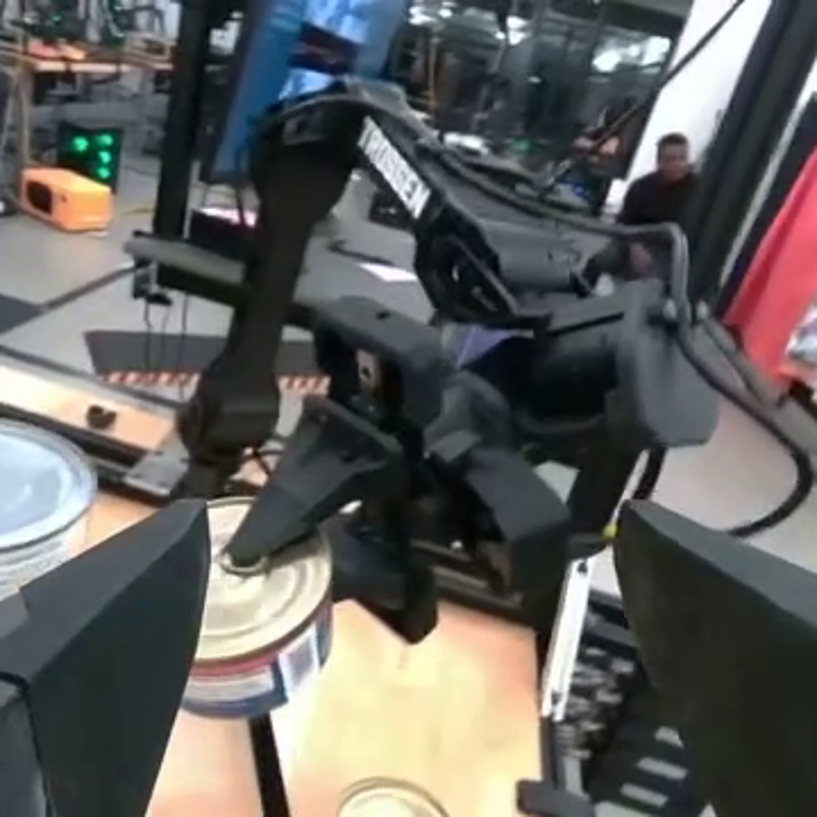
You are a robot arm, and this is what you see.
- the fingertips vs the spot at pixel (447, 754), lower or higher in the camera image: higher
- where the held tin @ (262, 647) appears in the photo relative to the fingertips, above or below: below
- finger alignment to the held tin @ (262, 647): 1.5 inches to the left / 4.6 inches down
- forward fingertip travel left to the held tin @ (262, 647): 5.0 inches
